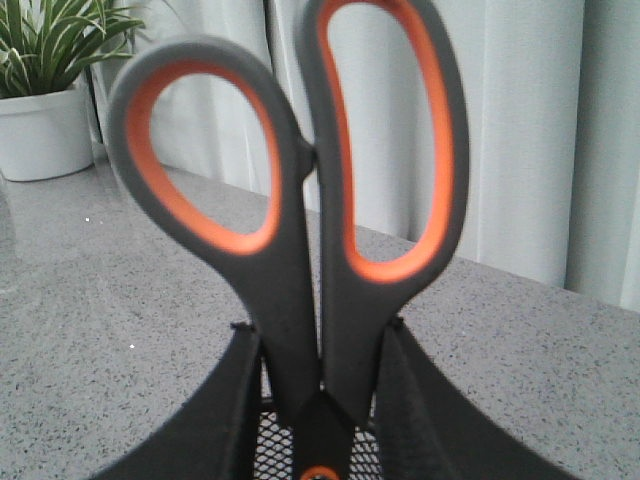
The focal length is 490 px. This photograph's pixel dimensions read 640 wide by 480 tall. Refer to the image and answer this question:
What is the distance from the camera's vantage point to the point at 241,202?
648mm

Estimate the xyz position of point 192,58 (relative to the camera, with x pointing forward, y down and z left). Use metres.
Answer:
(0.096, -0.034, 0.026)

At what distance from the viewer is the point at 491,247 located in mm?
432

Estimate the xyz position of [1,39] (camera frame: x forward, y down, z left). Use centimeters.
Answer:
(73.0, -28.2, 47.8)

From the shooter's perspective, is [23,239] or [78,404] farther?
[23,239]

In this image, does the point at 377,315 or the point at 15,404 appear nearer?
the point at 377,315

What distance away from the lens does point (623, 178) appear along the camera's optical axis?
357mm

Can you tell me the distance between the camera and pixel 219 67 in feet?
0.316

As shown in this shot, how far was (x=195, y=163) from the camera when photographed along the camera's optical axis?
78.4 cm

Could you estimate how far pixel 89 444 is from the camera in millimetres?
278

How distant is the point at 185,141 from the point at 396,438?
2.479ft

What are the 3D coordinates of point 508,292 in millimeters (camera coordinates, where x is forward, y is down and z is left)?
(397, 51, -149)

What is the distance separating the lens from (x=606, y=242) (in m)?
0.380

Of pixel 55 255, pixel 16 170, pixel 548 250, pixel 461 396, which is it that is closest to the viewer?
pixel 461 396

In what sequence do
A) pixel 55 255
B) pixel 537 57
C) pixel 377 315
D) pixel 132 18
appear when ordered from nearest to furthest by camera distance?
pixel 377 315 → pixel 537 57 → pixel 55 255 → pixel 132 18

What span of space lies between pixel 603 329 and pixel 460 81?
0.297m

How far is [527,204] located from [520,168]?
0.099 ft

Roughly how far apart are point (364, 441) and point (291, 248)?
0.084 metres

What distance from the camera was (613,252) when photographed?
0.377 metres

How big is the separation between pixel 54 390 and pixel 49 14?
25.90 inches

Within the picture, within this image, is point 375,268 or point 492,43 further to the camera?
point 492,43

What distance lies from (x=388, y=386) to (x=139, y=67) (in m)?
0.078

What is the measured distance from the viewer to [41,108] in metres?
0.777
